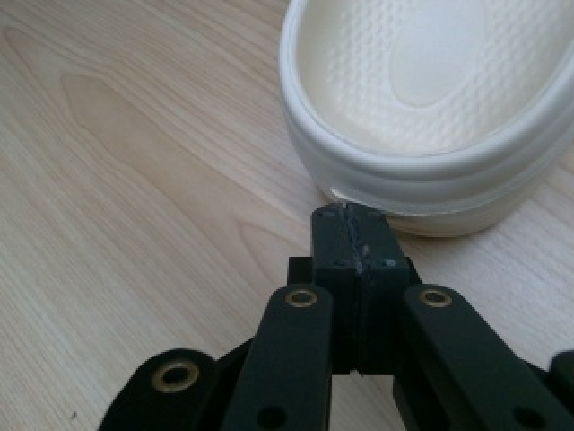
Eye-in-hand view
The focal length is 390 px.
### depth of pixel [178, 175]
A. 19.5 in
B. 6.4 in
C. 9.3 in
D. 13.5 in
B

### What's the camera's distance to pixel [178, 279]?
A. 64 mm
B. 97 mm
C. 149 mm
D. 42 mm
C

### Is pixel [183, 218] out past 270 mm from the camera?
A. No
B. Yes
A

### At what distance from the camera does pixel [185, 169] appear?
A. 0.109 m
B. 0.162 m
B

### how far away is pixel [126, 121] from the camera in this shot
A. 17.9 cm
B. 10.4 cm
A

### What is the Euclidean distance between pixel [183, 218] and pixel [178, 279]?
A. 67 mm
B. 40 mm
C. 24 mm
C

